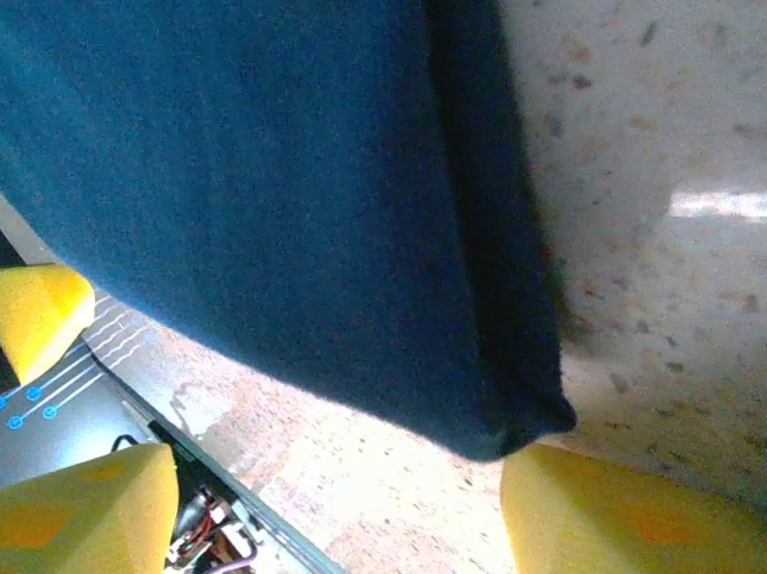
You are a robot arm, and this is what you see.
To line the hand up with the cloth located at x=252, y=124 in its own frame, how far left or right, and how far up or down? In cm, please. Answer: Left 1.4 cm, up 5.3 cm
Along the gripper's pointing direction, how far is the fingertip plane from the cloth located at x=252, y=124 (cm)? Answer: About 2.3 cm
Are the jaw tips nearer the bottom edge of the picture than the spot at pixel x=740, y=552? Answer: No
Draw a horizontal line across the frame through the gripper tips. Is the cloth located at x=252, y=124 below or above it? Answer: Above
